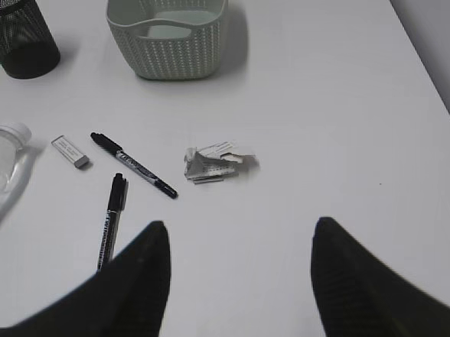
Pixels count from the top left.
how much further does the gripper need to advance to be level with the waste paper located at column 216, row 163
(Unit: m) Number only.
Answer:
0.280
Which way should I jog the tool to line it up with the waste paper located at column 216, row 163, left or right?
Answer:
left
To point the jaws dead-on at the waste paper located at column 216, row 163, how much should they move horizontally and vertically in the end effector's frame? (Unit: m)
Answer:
left 0.024; down 0.092
